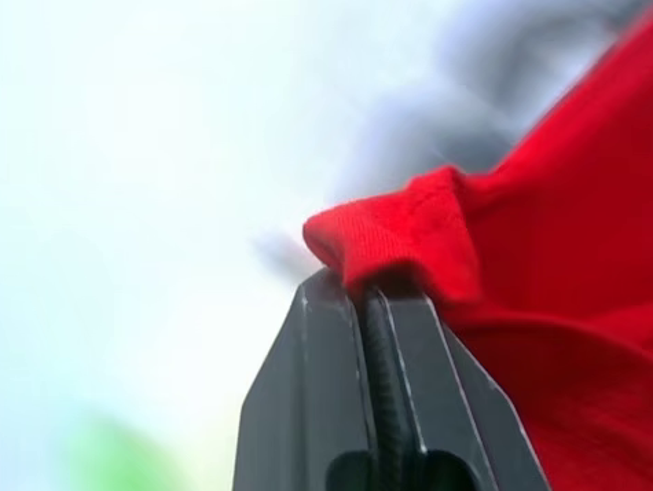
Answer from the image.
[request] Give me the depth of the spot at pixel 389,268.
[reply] around 8.2 centimeters
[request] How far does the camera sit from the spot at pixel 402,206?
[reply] around 9.7 centimeters
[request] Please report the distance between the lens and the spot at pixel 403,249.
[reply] around 8.4 centimeters
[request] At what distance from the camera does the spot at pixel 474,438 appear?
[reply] around 6.2 centimeters
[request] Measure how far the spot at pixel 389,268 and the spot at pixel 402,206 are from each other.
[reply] around 1.9 centimeters
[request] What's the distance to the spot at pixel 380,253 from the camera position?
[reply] around 8.3 centimeters
